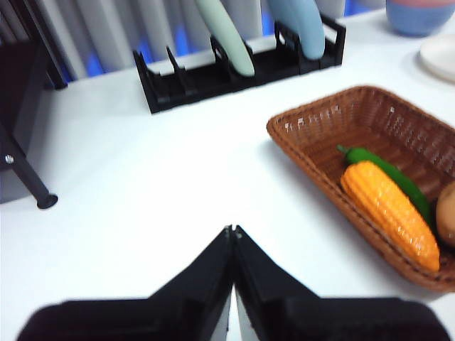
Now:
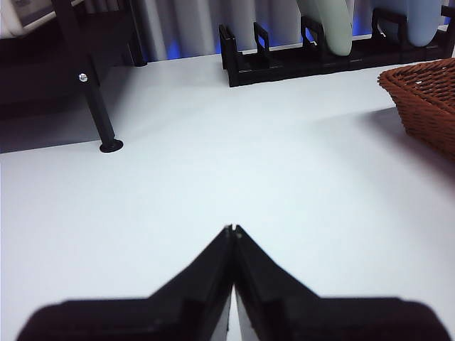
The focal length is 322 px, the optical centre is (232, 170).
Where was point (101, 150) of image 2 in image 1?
[39, 207]
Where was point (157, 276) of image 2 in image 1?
hidden
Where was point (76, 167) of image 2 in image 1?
[18, 229]
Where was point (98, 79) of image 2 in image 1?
[23, 151]
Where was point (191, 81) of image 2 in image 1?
[114, 107]
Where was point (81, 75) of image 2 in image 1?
[7, 157]
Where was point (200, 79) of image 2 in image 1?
[123, 104]
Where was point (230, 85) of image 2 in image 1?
[151, 112]
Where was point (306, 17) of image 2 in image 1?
[213, 37]
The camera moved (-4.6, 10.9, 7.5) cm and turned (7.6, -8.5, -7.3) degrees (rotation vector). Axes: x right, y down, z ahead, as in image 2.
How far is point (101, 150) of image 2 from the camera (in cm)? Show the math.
Match in image 1: (39, 207)
Lens distortion: small
Corrected for the turn = (39, 207) rotated by (-7.6, 8.5, 7.3) degrees = (91, 226)
Shift in y = 226 - 150 = 76 px
Pixels from centre = 226 - 170 = 56 px
Depth = (focal length × move down - pixels from centre × move ahead) / shift = (322 × 10.9 - 56 × 7.5) / 76 = (3509.8 - 420) / 76 = 3089.8 / 76 = 40.7 cm
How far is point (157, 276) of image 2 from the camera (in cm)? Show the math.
Match in image 1: hidden, so can't triangulate
Estimated depth ≈ 24.4 cm
